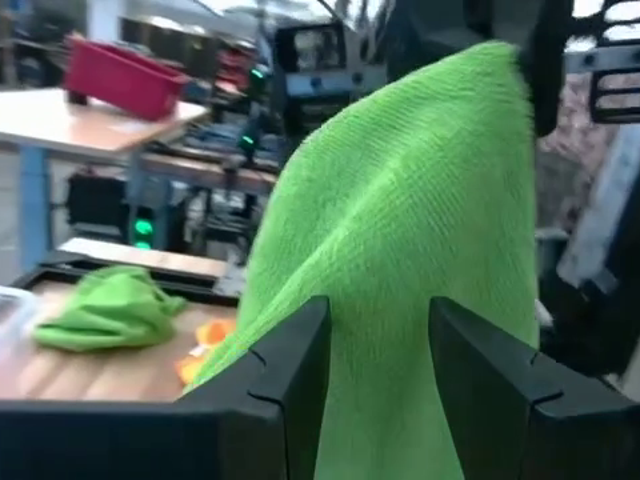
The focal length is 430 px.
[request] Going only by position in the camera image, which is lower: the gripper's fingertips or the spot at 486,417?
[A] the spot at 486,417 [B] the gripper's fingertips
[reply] A
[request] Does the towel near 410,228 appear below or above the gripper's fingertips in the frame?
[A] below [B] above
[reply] B
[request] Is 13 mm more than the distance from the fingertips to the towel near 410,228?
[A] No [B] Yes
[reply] A
